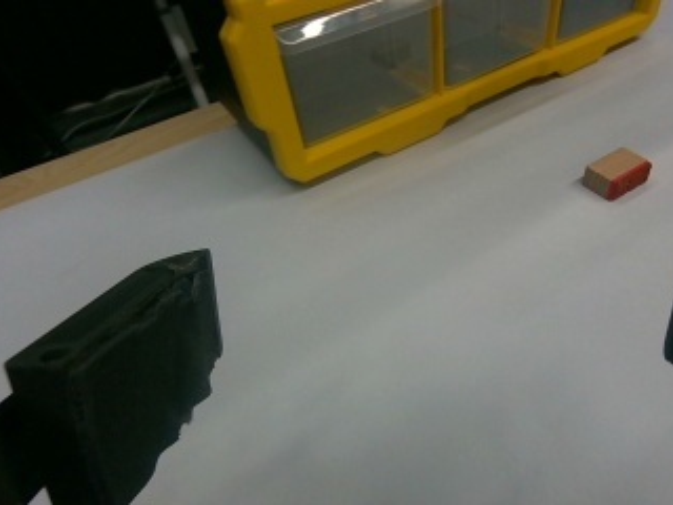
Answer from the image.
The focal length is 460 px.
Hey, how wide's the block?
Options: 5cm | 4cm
4cm
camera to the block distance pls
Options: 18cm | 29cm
29cm
